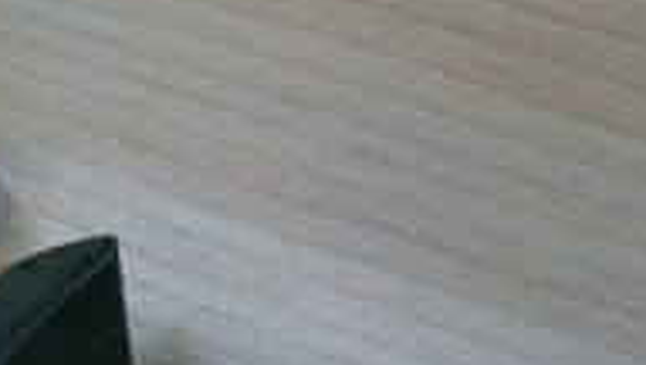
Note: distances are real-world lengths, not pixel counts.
Between point x=116, y=15 and point x=238, y=255, the distance is 5.2 centimetres.
From point x=214, y=234 to point x=204, y=305 it is 1.1 centimetres.
The camera is separated from point x=509, y=150 by 11.2 centimetres.
Of point x=116, y=15 and point x=204, y=305, the one sitting further away is point x=116, y=15.
In this image, the depth of point x=113, y=174 is roughly 11.7 centimetres.
The camera sees point x=238, y=255 at a depth of 10.8 centimetres.
Along the camera's viewing axis, point x=214, y=234 is 11.0 centimetres out.
